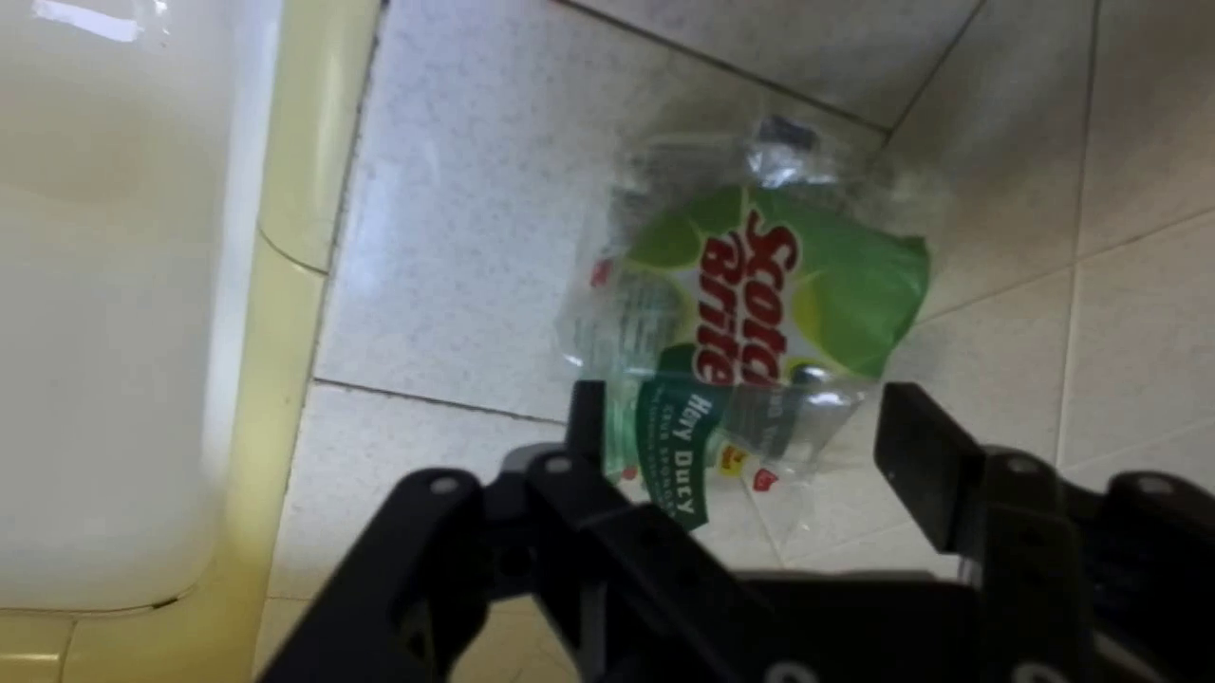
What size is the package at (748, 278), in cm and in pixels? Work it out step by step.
Real size ≈ 9.0 cm
Endpoints: (645, 488), (821, 131)
Size in pixels = √((821 − 645)² + (488 − 131)²) = 398 px
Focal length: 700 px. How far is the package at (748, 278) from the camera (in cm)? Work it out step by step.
Depth = focal length × real size ÷ size in pixels = 700 × 9.0 ÷ 398 = 15.8 cm
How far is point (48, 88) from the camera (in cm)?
13.9
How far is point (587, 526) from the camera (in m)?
0.098
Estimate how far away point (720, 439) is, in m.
0.163
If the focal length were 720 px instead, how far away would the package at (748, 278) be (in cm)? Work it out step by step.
Depth = focal length × real size ÷ size in pixels = 720 × 9.0 ÷ 398 = 16.3 cm
